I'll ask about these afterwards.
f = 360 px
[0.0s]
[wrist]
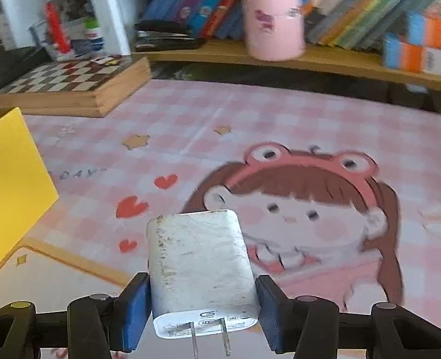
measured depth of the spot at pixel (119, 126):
48.8 centimetres
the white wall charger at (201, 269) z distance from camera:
12.5 centimetres
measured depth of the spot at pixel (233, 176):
36.7 centimetres
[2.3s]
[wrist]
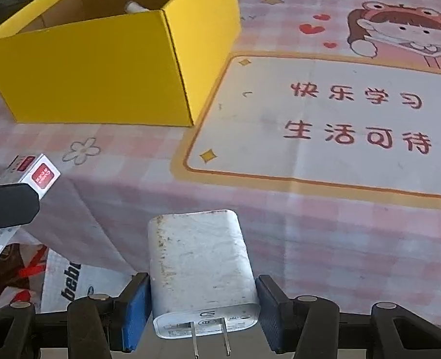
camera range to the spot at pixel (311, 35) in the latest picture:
43.2 centimetres
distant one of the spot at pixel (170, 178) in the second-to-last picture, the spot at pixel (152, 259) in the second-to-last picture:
the spot at pixel (170, 178) in the second-to-last picture
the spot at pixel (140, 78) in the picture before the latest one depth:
58.2 centimetres
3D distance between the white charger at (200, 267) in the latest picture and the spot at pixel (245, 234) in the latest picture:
16.1 centimetres
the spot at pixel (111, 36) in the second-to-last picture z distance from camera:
59.6 centimetres
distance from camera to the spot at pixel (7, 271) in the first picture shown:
29.6 centimetres
